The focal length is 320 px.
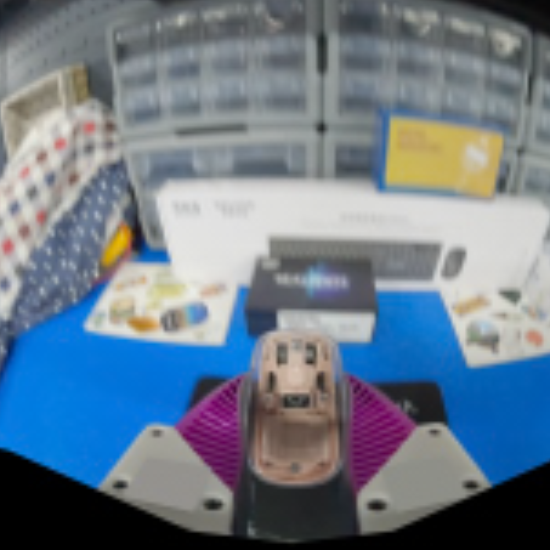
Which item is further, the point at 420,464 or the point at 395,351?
the point at 395,351

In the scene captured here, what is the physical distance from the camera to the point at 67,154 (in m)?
0.389

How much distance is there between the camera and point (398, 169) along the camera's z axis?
0.316 metres

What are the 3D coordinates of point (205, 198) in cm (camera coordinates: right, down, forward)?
(-8.5, -9.2, 37.4)

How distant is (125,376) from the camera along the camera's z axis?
333 mm

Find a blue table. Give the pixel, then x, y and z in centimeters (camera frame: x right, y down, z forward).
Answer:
(103,387), at (-20.3, 13.6, 31.9)

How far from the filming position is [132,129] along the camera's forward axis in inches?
15.34

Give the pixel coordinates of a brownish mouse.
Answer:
(296, 395)

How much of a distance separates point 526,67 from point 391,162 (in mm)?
261

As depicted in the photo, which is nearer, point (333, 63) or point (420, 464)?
point (420, 464)

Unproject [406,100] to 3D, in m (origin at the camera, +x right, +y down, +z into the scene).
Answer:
(0.159, -0.212, 0.322)

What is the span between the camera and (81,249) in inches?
15.82

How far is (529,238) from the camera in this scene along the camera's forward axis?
13.32 inches

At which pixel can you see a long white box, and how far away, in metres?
(340,224), 0.372 metres

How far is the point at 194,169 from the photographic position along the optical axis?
1.375 ft

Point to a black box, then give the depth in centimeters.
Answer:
(311, 293), 35.6 centimeters

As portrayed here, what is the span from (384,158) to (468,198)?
12.0 cm

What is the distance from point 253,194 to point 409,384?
0.910 feet

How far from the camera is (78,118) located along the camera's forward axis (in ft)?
1.274

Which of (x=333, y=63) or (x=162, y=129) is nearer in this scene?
(x=333, y=63)

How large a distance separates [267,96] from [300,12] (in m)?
0.117
